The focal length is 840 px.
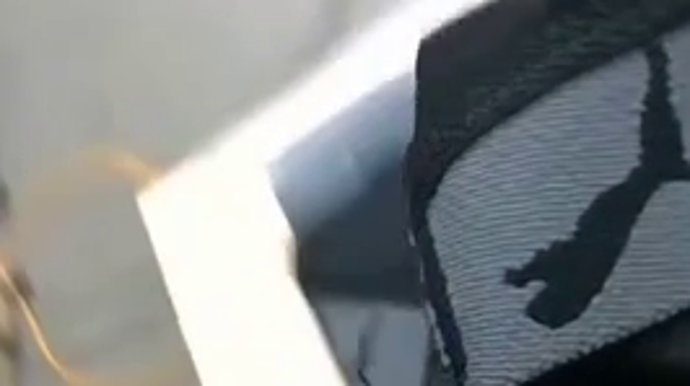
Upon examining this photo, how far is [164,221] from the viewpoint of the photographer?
18.80 inches

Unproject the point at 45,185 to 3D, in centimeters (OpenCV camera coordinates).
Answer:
(-66.6, -1.2, 191.3)

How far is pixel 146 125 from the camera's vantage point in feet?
5.631

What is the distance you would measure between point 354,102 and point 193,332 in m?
0.170

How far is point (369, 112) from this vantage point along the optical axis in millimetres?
373

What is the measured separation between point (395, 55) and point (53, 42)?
167.6 cm

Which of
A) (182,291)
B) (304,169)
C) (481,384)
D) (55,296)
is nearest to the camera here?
(481,384)

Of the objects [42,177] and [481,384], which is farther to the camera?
[42,177]

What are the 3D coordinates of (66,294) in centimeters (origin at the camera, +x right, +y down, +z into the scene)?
(-61.5, 22.7, 186.9)

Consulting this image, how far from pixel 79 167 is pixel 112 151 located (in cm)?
11.5

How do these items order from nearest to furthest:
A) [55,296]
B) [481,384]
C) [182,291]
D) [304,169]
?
[481,384], [304,169], [182,291], [55,296]

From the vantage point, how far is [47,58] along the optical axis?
75.16 inches

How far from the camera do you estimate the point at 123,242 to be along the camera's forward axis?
5.757 feet

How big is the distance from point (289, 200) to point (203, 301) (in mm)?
101

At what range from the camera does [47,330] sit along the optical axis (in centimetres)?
190.8

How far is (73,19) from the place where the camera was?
185.2cm

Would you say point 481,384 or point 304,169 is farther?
point 304,169

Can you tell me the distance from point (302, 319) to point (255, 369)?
0.141 feet

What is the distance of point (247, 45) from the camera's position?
5.098ft

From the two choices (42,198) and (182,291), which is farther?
(42,198)

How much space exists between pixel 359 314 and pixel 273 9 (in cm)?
119.8

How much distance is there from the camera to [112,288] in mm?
1777

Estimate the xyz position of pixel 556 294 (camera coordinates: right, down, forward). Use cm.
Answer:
(2.5, 1.2, 10.0)
